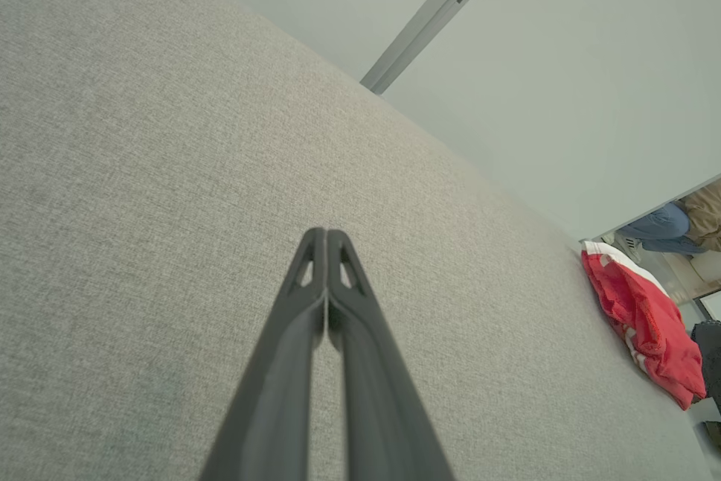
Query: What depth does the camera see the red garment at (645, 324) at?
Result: Somewhere near 42.7 centimetres.
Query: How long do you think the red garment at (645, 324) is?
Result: Somewhere around 23.6 centimetres.
